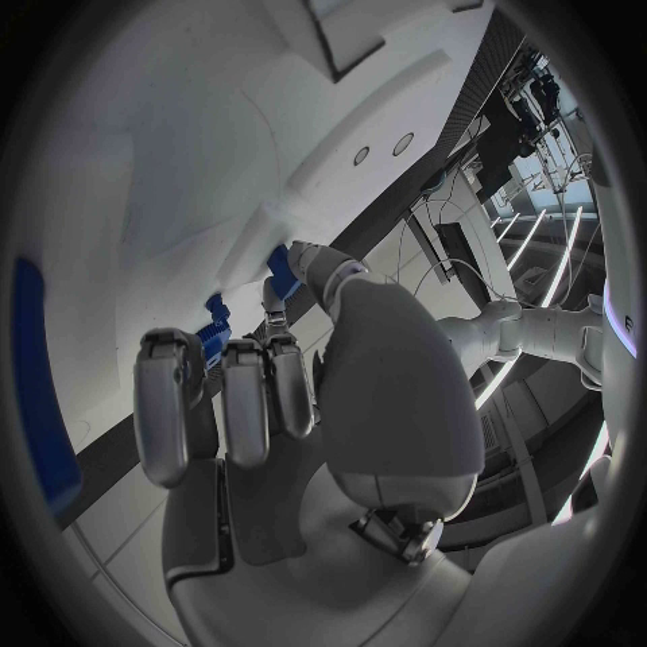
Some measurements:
I want to know how far the surface at [279, 228] is from the camera. Use millimeters. Answer in JSON.

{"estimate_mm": 114}

I want to know how far the surface at [337, 139] is from the camera. Use millimeters. Answer in JSON.

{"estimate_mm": 74}

I want to know how far the surface at [264, 201] is from the camera. Use millimeters. Answer in JSON.

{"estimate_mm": 83}

